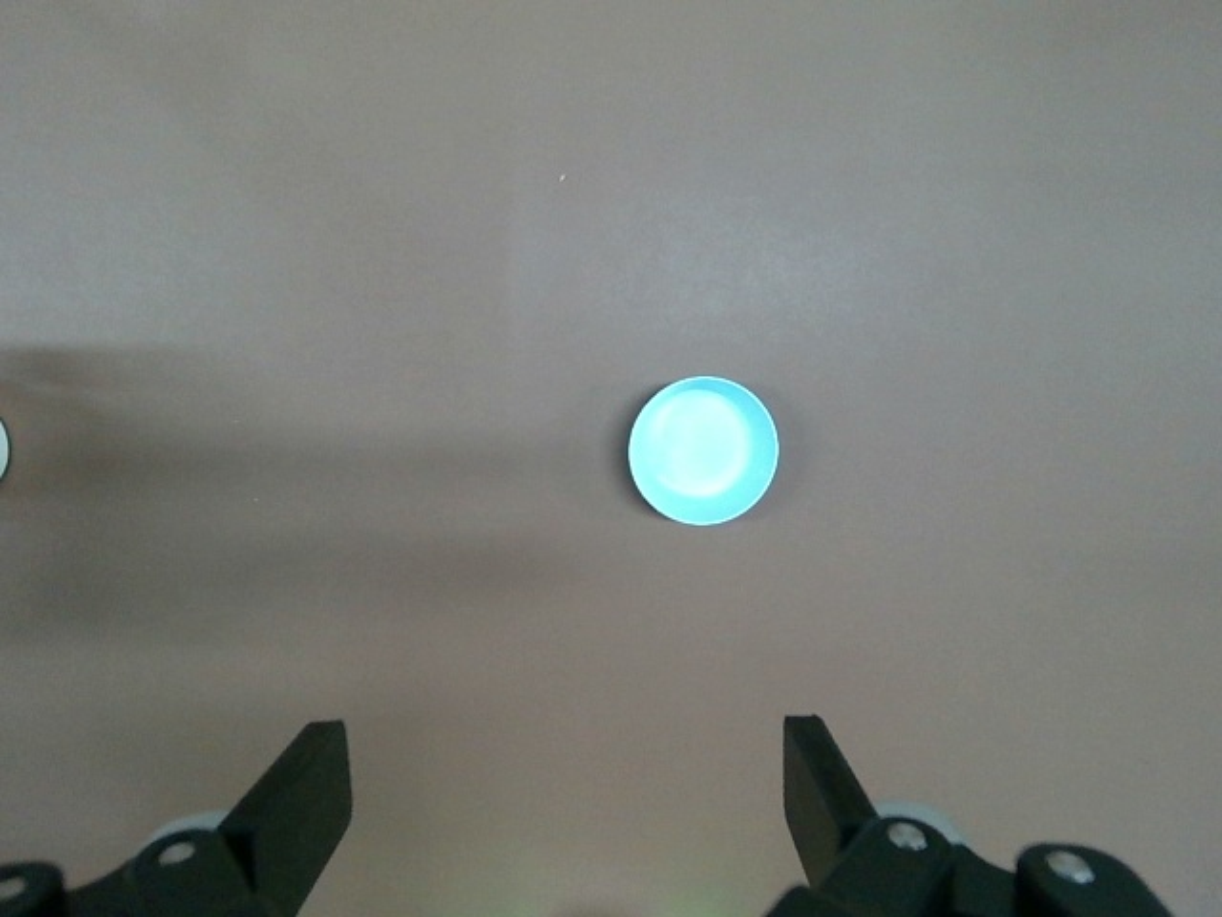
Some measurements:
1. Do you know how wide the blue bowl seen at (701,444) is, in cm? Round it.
Around 12 cm, I'd say.
